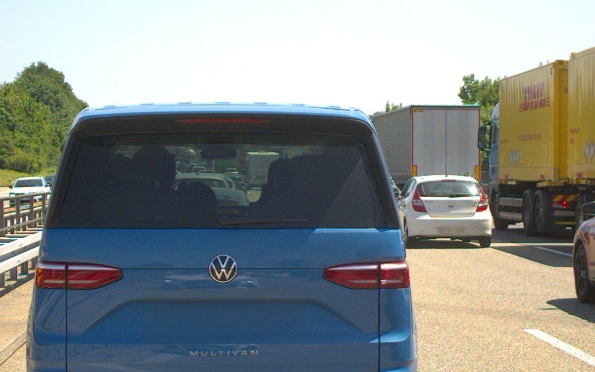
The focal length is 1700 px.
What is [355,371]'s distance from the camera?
25.5 ft

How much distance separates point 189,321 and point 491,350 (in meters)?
7.39

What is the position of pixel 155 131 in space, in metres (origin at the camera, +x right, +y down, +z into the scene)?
(-0.65, -0.25, 7.76)

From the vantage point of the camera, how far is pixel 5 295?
19.3 m

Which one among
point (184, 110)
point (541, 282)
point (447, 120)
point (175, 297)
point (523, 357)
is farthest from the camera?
point (447, 120)

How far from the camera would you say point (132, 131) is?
25.6ft

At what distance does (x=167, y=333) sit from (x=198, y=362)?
8.1 inches

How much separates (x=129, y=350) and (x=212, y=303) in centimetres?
44

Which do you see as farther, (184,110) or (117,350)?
(184,110)

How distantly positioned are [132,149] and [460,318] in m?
10.5

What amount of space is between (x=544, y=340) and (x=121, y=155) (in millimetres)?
8636

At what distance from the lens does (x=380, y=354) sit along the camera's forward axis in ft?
25.5

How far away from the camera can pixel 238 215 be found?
777 cm

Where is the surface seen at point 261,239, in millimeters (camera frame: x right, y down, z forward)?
(-165, 241, 7694)

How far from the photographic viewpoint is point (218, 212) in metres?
8.10

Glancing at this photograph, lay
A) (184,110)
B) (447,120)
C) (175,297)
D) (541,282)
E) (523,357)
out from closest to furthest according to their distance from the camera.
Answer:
(175,297) → (184,110) → (523,357) → (541,282) → (447,120)

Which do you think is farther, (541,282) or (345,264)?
(541,282)

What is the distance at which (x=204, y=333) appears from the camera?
7.85 metres

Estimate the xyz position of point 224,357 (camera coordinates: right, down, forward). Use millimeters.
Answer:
(-328, 774, 7697)

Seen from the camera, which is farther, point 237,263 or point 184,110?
point 184,110

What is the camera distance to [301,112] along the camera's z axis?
26.4ft

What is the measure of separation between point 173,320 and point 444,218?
27.0 metres

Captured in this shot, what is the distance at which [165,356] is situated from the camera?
25.2 feet
